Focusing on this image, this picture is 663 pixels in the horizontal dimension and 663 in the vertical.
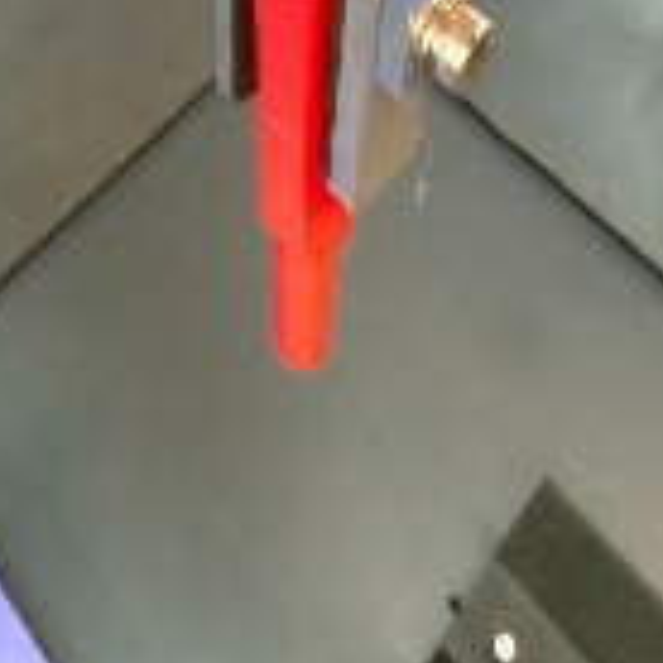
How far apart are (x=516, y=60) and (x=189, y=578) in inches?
12.10

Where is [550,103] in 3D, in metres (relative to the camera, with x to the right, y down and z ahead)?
(0.135, -0.106, 0.472)

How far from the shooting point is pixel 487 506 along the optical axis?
1.310 ft

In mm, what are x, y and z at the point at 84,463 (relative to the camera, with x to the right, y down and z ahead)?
(-128, 51, 383)

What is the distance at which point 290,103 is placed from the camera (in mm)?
141

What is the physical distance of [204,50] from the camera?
1.548ft

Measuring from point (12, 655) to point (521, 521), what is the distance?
23.3cm

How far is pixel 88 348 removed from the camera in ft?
1.334

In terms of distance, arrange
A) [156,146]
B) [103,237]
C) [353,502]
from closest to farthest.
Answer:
[353,502]
[103,237]
[156,146]

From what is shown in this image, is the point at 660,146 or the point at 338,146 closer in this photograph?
the point at 338,146

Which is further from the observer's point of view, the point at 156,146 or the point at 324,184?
the point at 156,146

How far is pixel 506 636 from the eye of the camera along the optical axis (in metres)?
0.364

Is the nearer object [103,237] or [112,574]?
[112,574]

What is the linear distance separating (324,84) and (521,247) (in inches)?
13.54

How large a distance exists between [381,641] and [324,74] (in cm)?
27.6

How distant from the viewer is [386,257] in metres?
0.450

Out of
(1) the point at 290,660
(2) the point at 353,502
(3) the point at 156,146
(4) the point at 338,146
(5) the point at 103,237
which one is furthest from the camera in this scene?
(3) the point at 156,146

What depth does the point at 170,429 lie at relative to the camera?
1.296ft

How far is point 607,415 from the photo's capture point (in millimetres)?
427

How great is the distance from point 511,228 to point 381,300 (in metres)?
0.092

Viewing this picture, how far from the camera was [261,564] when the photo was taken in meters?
0.375

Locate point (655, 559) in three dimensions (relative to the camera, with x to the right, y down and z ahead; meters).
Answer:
(0.162, 0.085, 0.399)

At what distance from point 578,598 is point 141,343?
0.240 meters
